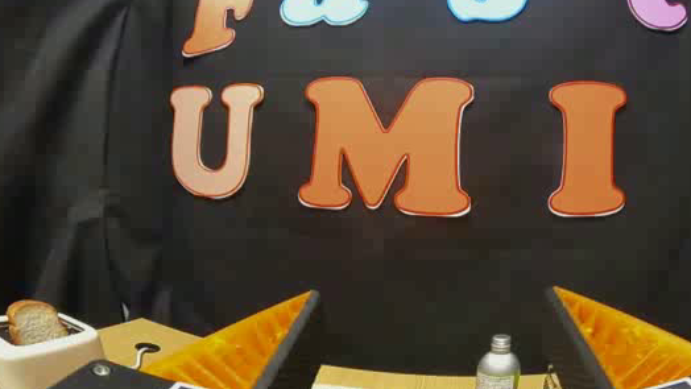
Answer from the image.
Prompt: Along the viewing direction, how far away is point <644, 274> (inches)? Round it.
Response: Approximately 28 inches

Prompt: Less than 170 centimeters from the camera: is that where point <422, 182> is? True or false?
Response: True

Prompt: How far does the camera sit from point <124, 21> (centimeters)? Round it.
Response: Approximately 123 centimeters

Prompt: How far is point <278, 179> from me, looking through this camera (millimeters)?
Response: Approximately 997 millimeters

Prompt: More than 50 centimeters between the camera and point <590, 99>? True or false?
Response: True

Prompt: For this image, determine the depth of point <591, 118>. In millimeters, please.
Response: Approximately 765 millimeters

